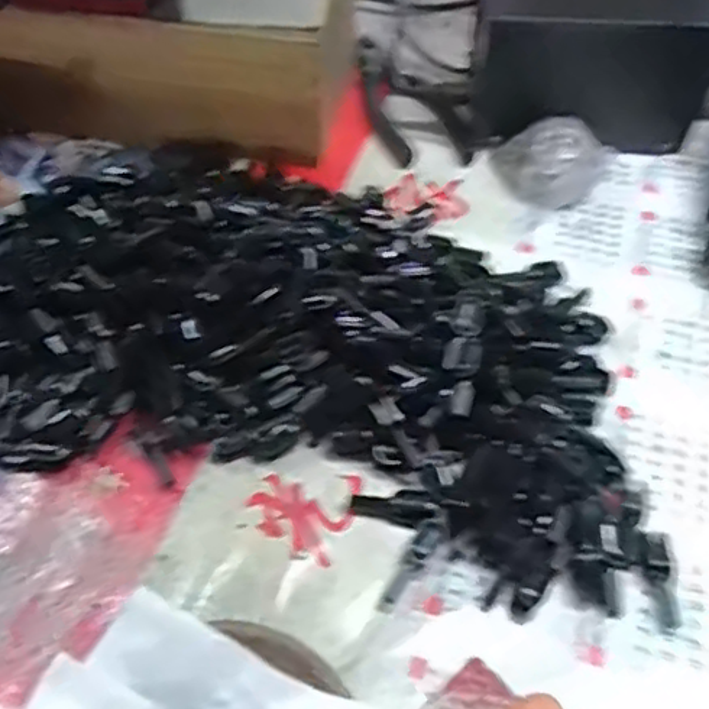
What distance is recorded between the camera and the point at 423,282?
465 millimetres

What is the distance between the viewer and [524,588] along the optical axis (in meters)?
0.375

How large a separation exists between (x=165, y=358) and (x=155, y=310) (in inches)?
1.01

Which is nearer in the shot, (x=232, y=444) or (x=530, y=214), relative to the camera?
(x=232, y=444)

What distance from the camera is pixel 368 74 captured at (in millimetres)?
631

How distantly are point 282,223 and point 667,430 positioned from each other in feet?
0.782

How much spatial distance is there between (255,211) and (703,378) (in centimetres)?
26.9

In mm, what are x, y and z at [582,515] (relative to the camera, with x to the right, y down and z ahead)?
(105, 74, 393)

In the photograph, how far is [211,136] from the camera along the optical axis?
578 mm

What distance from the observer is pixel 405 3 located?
691 millimetres

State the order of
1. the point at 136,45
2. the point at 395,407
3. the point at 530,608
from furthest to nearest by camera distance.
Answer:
1. the point at 136,45
2. the point at 395,407
3. the point at 530,608

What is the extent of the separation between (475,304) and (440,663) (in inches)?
7.21

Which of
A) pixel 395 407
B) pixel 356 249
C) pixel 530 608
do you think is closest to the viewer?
pixel 530 608

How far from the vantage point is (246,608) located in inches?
14.73

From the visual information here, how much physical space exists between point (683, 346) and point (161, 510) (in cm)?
29.8

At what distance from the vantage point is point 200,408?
432 millimetres

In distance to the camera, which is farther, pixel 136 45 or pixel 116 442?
pixel 136 45

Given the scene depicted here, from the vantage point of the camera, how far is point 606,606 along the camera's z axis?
0.380 metres

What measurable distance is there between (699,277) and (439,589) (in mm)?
257

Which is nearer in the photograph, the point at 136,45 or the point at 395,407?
the point at 395,407

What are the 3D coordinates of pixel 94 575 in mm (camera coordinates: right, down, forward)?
(-118, 100, 386)

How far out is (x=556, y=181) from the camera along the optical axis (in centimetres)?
52.8

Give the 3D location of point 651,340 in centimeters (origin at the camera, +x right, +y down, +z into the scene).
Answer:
(16.9, -0.8, 47.8)
